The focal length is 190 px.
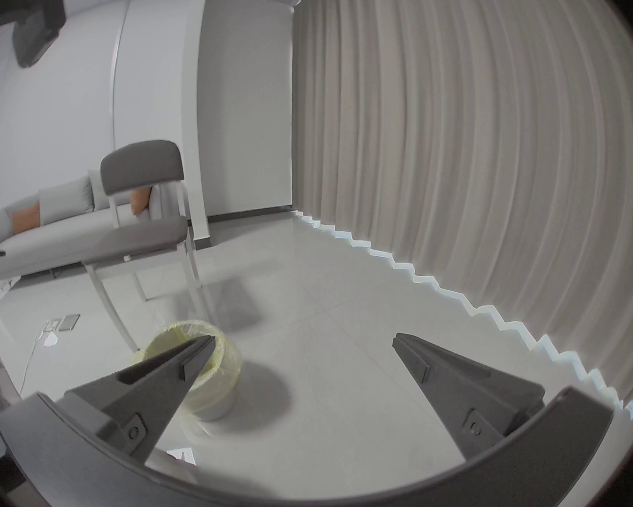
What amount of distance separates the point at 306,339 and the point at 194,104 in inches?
64.56

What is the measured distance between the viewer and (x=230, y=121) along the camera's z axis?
167.8 centimetres

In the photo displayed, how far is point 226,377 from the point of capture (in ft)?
1.20

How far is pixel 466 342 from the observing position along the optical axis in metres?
0.70

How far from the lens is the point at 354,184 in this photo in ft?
5.08

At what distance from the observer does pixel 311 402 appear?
51.4 centimetres

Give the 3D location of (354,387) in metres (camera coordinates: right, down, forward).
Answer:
(0.133, 0.442, 0.564)

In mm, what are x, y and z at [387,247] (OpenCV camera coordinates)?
(521, -40, 1383)

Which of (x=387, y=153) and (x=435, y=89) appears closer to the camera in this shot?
(x=435, y=89)

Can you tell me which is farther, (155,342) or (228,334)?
(228,334)

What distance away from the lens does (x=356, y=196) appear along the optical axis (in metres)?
1.46

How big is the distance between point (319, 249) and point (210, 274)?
80.4 cm

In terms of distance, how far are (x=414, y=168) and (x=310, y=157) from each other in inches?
47.39

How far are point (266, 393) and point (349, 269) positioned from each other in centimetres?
87.5

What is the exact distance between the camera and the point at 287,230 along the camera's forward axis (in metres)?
1.87

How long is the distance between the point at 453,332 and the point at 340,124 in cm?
162.6

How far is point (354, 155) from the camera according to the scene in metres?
1.46

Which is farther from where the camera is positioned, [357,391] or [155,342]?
[357,391]

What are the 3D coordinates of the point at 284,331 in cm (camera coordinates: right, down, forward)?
(-13.0, 32.7, 76.7)

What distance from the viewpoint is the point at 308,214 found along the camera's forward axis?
214.6cm

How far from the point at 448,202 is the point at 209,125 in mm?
2222

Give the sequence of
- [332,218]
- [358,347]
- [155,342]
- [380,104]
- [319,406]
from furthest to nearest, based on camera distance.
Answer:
[332,218] → [380,104] → [358,347] → [319,406] → [155,342]

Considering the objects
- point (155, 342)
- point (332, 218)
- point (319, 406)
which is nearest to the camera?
point (155, 342)
